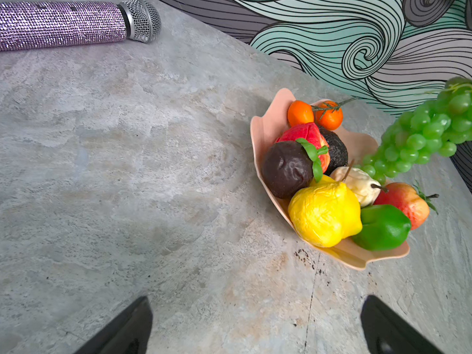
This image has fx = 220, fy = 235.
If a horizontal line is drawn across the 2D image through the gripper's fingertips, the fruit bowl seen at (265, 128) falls above it.
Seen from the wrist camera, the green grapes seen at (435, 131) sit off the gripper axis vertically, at 3 centimetres up.
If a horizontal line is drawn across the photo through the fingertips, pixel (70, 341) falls below it.
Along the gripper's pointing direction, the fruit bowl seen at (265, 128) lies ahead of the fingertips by 23 centimetres.
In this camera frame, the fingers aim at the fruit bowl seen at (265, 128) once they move up.
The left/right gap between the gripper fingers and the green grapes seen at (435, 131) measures 19 centimetres right.
